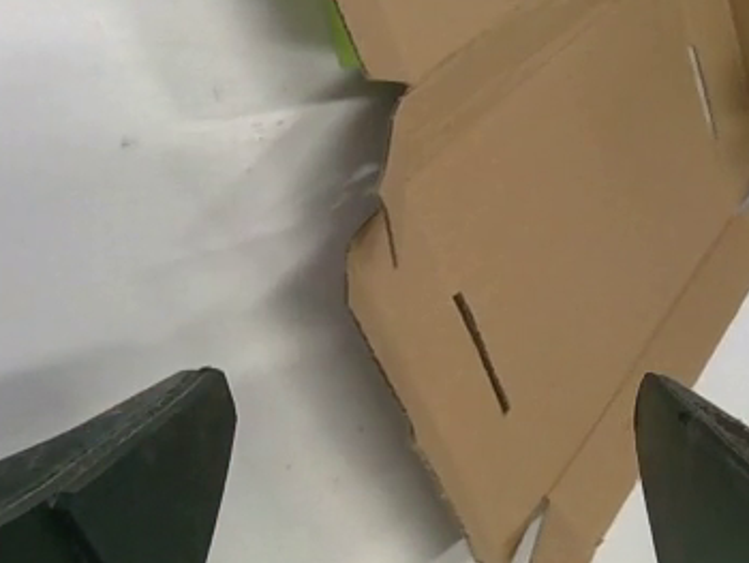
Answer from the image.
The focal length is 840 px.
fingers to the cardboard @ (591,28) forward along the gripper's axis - 20.3 cm
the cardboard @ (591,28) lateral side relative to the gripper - right
